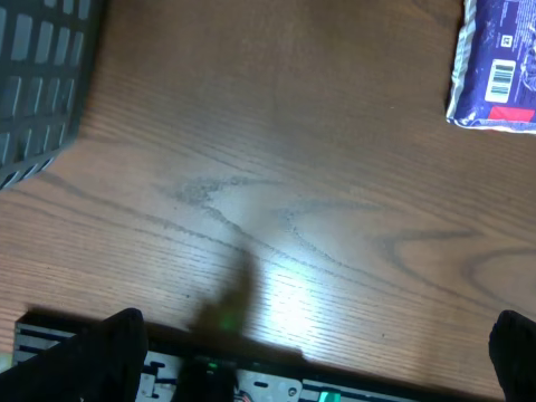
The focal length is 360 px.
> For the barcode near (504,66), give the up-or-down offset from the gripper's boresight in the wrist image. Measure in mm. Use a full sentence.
In the gripper frame, the vertical correction needed to align with the barcode near (504,66) is 43 mm up.
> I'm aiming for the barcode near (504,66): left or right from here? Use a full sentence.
To reach the barcode near (504,66), the hand has to go right.
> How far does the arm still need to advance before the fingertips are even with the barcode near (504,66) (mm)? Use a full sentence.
The approach depth from the fingertips to the barcode near (504,66) is about 240 mm.
